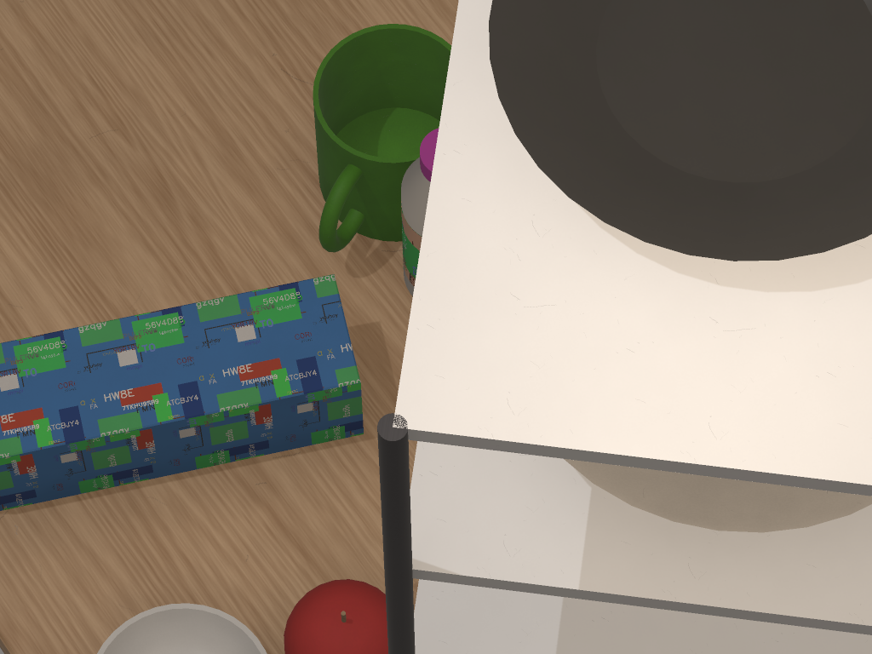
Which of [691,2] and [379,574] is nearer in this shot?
[691,2]

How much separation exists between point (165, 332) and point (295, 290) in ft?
0.24

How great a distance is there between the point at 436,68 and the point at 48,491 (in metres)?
0.32

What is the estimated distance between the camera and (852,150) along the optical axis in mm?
1451

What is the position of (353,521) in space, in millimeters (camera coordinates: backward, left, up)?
(-2014, 45, -107)

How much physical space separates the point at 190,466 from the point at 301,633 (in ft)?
0.46

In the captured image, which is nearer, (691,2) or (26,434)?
(691,2)

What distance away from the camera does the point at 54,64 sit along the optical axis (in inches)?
84.36

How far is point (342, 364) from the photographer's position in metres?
1.98

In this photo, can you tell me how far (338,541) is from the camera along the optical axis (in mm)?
2009

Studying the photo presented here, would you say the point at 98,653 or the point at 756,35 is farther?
the point at 98,653

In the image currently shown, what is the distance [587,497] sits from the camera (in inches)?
60.87

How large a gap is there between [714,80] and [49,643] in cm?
66.5

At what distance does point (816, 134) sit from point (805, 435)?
0.425ft

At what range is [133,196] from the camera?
210.4 cm

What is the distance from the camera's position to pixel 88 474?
200.2 cm

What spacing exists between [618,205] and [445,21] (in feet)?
2.43

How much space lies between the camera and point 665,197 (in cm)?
143.7

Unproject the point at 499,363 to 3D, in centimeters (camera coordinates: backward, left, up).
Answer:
(-141.7, -2.5, -1.4)

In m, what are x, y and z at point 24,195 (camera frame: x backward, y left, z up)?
(-2.105, 0.236, 0.075)

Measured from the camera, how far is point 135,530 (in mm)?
2013
